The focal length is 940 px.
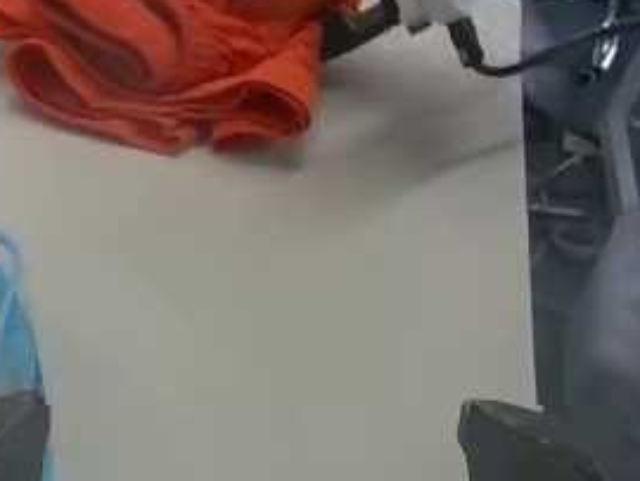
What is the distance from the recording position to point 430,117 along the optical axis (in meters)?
0.49

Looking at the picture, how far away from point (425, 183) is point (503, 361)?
4.43 inches

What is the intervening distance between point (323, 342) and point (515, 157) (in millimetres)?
173

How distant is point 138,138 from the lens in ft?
1.42

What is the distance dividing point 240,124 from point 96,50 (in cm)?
8.1

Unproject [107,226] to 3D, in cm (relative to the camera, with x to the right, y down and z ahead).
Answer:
(-8.6, -0.6, 37.6)

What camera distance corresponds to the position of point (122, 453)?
0.28 meters

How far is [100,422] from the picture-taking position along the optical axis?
29.2 cm

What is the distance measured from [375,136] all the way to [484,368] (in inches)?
6.06

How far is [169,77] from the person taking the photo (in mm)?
459

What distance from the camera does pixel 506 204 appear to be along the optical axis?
441 mm

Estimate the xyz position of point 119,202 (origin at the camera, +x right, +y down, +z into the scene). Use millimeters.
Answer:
(-85, -16, 392)

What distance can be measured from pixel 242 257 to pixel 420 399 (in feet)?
0.31

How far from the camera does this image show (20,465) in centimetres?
8.2

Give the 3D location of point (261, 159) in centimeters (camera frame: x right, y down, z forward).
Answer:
(-2.8, -3.6, 43.7)

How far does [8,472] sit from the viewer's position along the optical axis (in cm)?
7.7

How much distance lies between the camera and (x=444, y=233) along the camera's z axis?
417 millimetres
